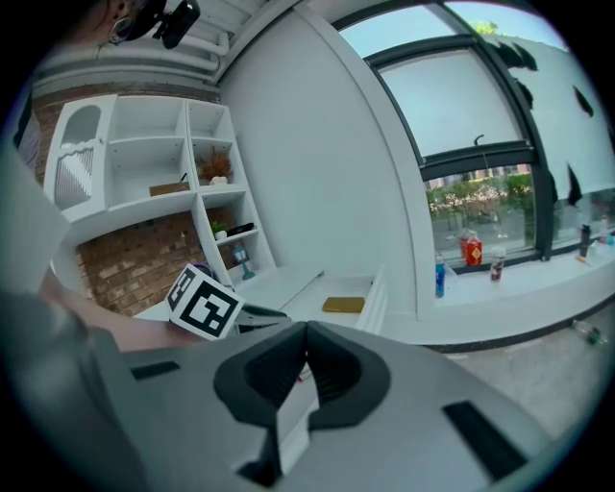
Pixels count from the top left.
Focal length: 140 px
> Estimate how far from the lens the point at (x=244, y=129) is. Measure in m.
0.774 m
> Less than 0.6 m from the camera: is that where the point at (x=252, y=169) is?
no
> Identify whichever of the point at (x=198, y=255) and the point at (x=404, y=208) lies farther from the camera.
the point at (x=198, y=255)
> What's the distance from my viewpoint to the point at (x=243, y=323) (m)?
0.174 m
